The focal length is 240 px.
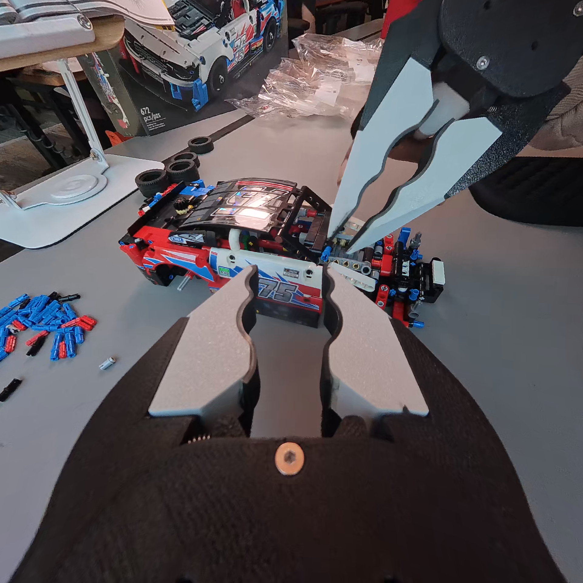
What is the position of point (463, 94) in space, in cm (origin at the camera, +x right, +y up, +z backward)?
(10.0, 11.4, -14.2)

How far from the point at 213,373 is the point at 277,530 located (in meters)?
0.04

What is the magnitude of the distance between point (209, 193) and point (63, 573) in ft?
0.83

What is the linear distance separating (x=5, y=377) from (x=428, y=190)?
1.093 feet

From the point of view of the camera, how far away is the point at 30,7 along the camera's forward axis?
9.35 inches

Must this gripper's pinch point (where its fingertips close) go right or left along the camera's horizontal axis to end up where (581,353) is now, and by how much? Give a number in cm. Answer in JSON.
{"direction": "right", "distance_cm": 21.1}

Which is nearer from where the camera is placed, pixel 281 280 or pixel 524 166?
pixel 281 280

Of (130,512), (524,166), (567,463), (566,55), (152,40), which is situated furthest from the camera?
(152,40)

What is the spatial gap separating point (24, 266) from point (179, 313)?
20.7 centimetres

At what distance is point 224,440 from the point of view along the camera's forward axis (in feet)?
0.17

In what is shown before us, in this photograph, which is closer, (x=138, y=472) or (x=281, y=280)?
(x=138, y=472)

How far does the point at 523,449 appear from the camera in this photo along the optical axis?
0.14 meters

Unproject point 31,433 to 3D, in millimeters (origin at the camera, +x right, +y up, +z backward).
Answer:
(-175, -96, -165)

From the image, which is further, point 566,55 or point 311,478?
point 566,55

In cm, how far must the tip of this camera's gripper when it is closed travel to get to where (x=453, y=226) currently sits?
22.5

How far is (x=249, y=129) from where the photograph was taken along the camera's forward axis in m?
0.49

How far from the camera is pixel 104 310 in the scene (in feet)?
0.74

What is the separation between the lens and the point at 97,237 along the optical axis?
0.30m

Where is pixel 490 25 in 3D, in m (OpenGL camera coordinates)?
(0.097, 0.130, -0.119)

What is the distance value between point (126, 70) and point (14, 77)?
141.8 cm

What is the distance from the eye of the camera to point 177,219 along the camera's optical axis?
0.22 meters

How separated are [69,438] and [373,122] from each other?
0.28 meters

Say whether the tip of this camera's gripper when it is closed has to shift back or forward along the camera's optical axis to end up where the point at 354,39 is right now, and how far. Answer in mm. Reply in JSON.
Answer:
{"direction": "forward", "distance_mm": 762}

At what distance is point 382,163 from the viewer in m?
0.15

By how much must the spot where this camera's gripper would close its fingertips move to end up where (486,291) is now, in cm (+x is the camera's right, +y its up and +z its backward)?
(17.3, -1.4, -6.4)

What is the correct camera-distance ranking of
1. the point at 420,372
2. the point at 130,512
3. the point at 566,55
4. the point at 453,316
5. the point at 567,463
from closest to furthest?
the point at 130,512 < the point at 420,372 < the point at 566,55 < the point at 567,463 < the point at 453,316

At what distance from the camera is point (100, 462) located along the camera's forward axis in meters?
0.05
